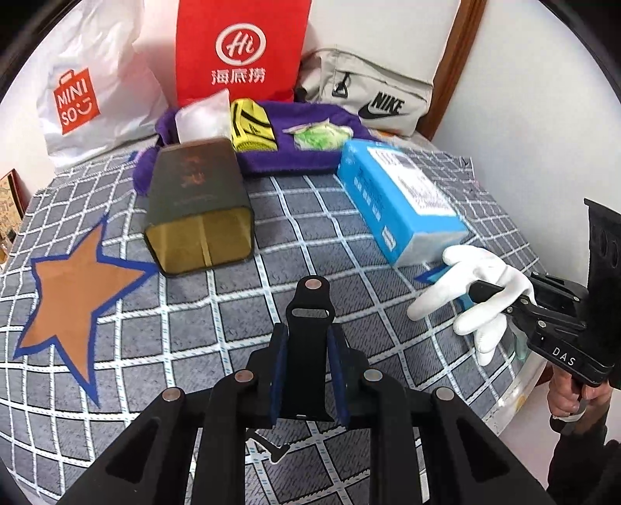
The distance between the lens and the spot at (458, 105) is 493 millimetres.
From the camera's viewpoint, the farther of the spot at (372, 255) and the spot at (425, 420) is the spot at (372, 255).
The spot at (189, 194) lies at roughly 147 millimetres from the camera.
